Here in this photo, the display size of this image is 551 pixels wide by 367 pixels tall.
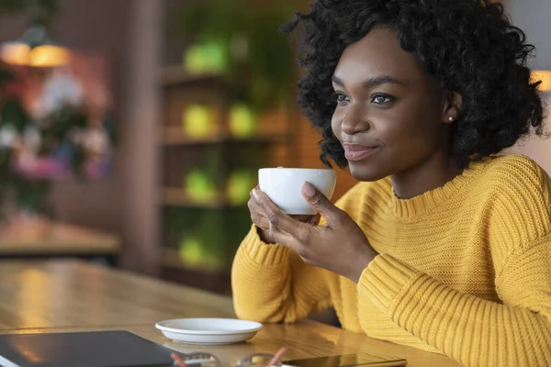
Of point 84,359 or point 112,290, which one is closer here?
point 84,359

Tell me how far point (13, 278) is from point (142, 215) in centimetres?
433

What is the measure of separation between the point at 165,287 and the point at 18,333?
2.24 ft

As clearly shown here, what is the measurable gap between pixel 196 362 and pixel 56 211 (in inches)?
218

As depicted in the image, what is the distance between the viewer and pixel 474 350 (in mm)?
1221

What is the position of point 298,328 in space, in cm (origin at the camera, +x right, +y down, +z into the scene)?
(4, 26, 163)

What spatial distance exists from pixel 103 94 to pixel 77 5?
0.69m

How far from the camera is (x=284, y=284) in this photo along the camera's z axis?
69.0 inches

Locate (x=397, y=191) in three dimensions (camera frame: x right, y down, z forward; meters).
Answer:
(0.22, 0.01, 1.64)

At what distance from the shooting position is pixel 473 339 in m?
1.22

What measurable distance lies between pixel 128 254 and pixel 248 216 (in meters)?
1.72

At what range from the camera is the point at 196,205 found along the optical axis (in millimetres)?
5844

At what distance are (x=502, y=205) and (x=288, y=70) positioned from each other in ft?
12.8

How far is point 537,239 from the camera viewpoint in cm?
129

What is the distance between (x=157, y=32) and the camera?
6.28 meters

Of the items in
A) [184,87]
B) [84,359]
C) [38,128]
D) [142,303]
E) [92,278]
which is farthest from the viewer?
[184,87]

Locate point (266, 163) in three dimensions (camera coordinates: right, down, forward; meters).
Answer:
(-0.05, -0.12, 5.38)

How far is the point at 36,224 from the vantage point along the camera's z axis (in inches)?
215

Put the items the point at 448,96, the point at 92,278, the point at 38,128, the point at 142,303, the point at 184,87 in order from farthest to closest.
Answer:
the point at 184,87
the point at 38,128
the point at 92,278
the point at 142,303
the point at 448,96

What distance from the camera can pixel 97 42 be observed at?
265 inches

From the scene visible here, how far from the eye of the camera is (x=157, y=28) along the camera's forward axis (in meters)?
6.26

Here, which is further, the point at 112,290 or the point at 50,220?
the point at 50,220
